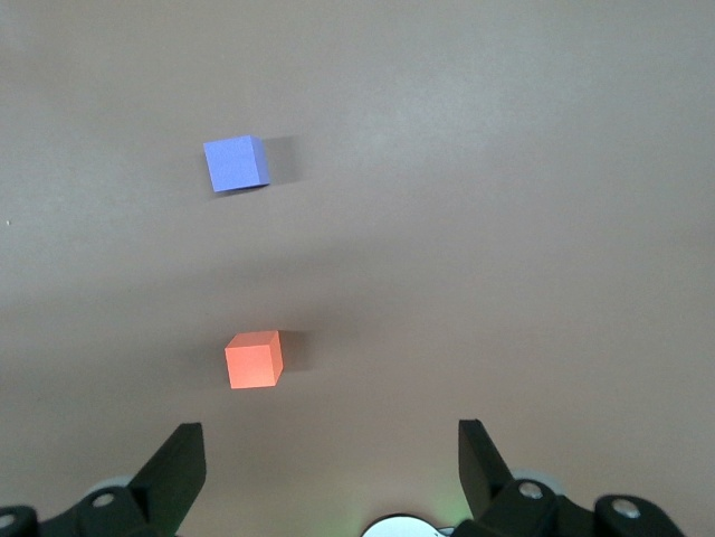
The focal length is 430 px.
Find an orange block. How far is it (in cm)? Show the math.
Location: (254, 358)
Opposite edges: (251, 332), (256, 385)
Span in the image = sqrt((256 - 251)^2 + (385 - 332)^2) = 53 px
Actual span: about 7.6 cm
Depth = focal length * actual span / span in the image = 430 * 7.6 / 53 = 61.7 cm
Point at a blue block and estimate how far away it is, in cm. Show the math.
Location: (237, 159)
Opposite edges: (232, 137), (241, 188)
Span in the image = sqrt((241 - 232)^2 + (188 - 137)^2) = 52 px
Actual span: about 6.1 cm
Depth = focal length * actual span / span in the image = 430 * 6.1 / 52 = 50.4 cm
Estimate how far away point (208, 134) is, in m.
0.582
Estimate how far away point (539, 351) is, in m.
0.641
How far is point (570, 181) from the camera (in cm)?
58.8
